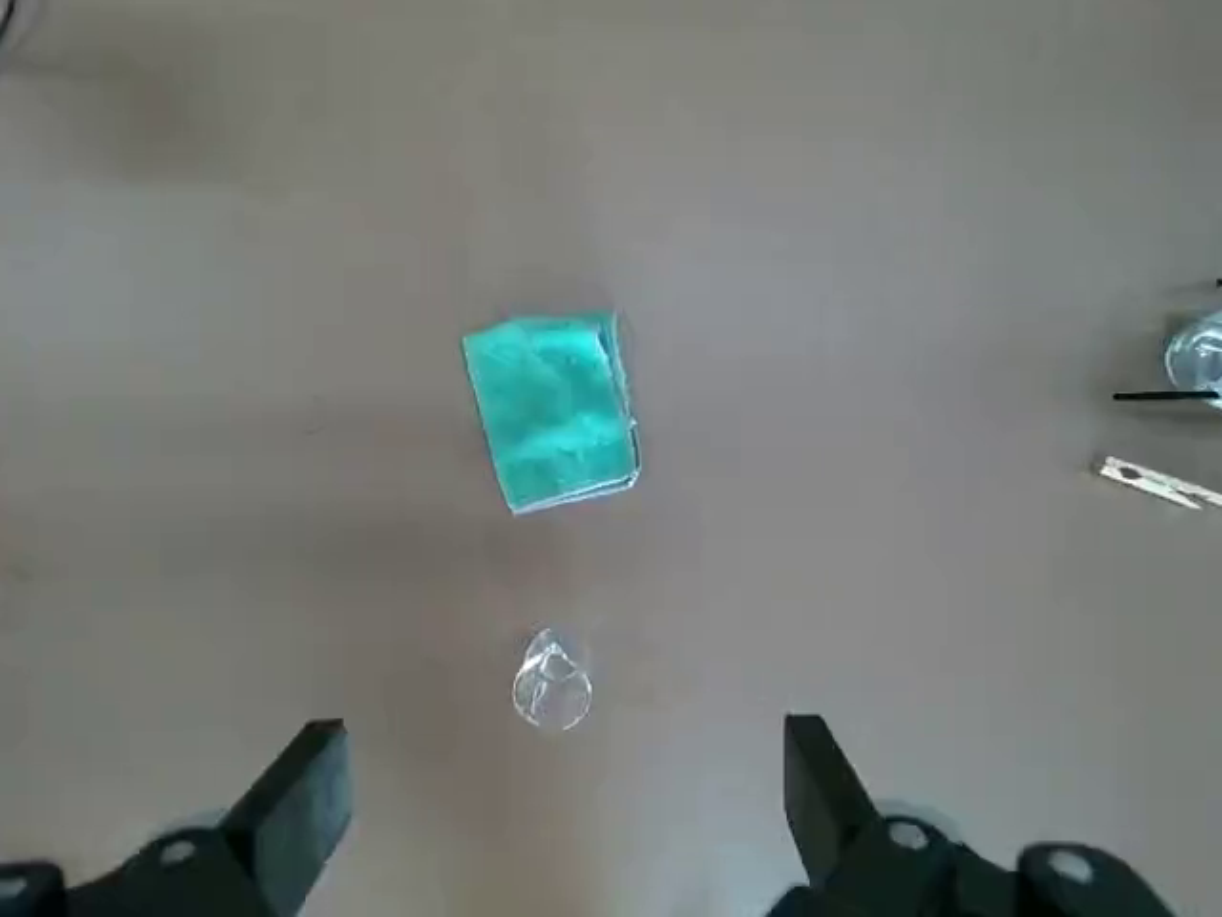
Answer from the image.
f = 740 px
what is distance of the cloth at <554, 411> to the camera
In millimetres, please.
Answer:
The z-distance from the camera to the cloth at <554, 411> is 580 mm.
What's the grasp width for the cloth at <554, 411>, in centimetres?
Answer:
From the image, the width of the cloth at <554, 411> is estimated at 11.9 cm.
